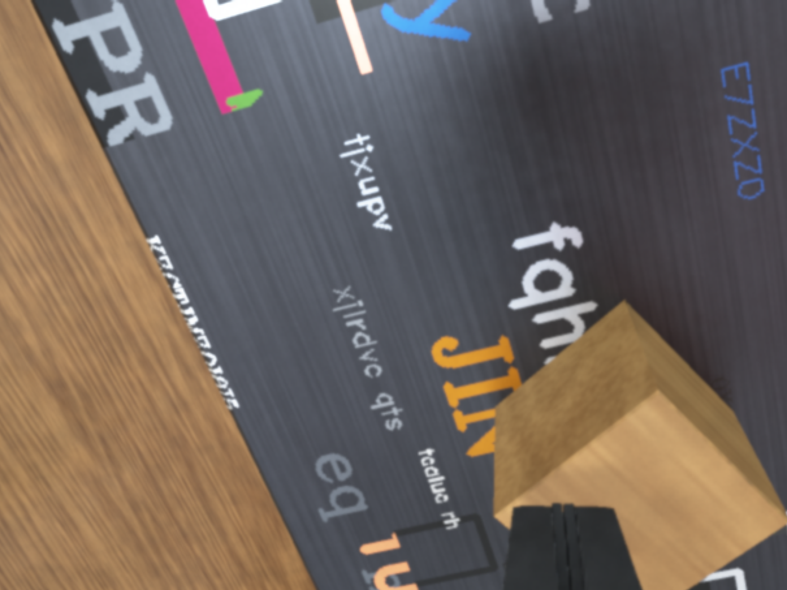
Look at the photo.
Prompt: Should the jaws be shifted right to match up with the block located at (636, 455)? (yes/no)
Response: yes

Prompt: left or right of the jaws: the spot at pixel (626, 330)
Response: right

Prompt: Is the spot at pixel (638, 281) located on the left relative to the gripper in this image? (yes/no)
Response: no

Prompt: Robot, is the spot at pixel (273, 235) under 6 centimetres from your finger tips? (yes/no)
Response: no

